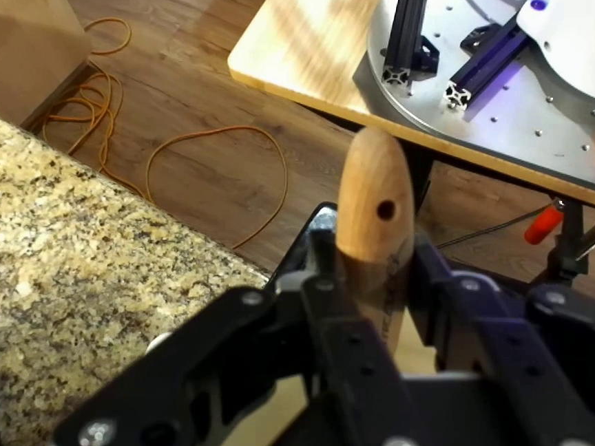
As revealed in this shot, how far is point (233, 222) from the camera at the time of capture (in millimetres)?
1414

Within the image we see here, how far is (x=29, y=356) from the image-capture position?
0.438m

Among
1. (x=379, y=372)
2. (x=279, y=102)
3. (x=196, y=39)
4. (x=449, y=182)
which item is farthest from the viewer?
(x=196, y=39)

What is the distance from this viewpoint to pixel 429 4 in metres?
0.527

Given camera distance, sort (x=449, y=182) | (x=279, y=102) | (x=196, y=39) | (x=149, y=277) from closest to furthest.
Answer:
(x=149, y=277) → (x=449, y=182) → (x=279, y=102) → (x=196, y=39)

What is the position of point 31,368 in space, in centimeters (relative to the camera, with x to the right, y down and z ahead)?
(-23.2, 12.7, 43.4)

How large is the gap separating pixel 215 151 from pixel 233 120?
0.399ft

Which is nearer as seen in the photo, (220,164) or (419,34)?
(419,34)

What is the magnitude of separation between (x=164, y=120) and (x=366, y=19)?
114.5 centimetres

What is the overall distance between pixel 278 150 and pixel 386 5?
3.211 ft

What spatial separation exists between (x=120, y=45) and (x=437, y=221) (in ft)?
3.953

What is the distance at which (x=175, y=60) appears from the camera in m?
1.671

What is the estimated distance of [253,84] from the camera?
0.526 m

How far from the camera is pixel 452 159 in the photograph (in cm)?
49.9

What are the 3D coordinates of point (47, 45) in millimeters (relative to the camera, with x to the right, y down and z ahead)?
(-731, -518, 1447)

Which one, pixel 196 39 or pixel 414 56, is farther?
pixel 196 39

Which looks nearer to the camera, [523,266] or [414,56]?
[414,56]

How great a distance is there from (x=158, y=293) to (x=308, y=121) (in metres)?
1.150

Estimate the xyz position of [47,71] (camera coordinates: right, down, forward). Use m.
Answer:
(-0.755, -0.456, 1.495)

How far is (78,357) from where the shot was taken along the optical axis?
436mm

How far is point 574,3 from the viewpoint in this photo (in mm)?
418

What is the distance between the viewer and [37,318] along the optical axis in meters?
0.453

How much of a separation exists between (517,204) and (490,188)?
0.266ft
